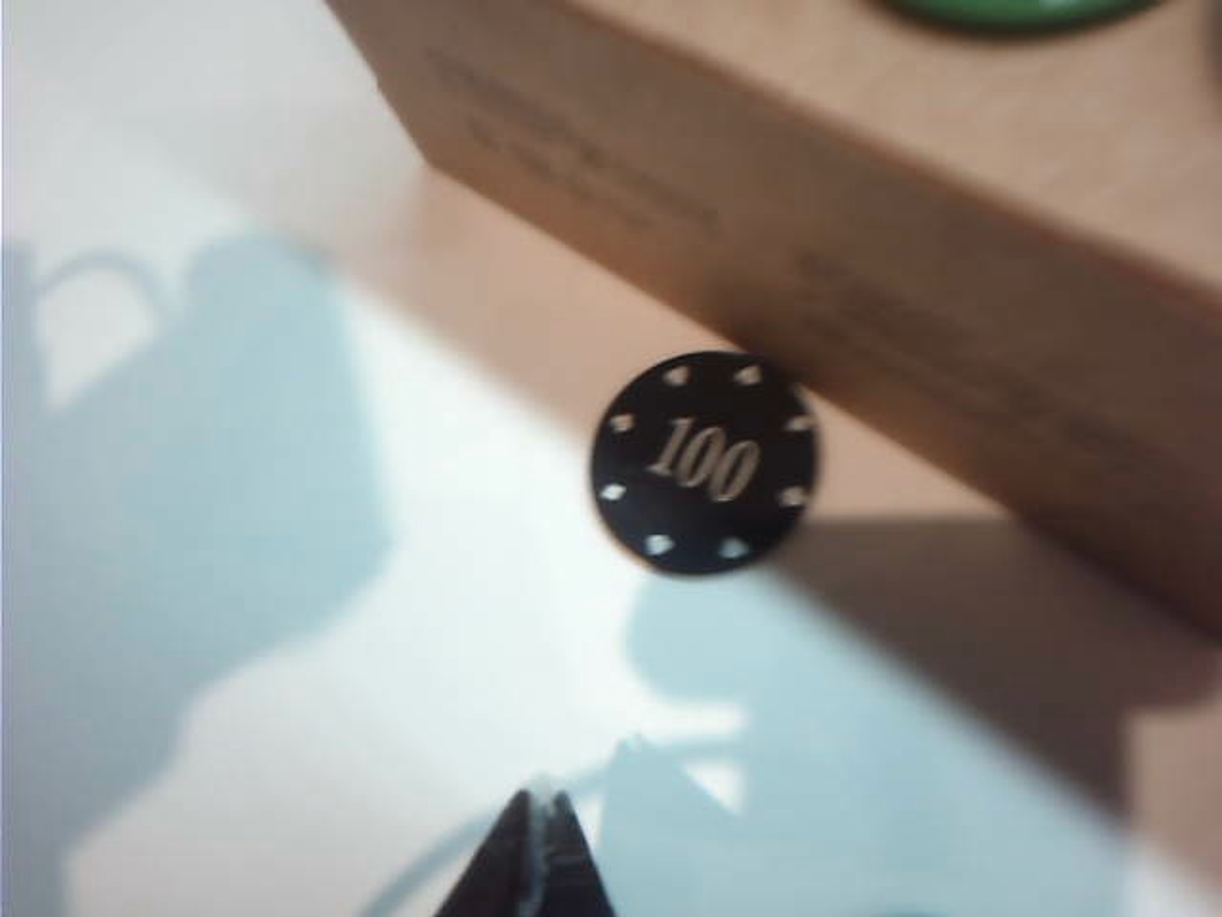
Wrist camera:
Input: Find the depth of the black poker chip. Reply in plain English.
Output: The depth is 0.143 m.
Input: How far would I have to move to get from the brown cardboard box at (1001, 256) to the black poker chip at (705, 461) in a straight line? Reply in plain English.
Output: That's roughly 0.069 m.
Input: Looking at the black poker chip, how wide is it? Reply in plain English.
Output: Probably around 0.038 m.
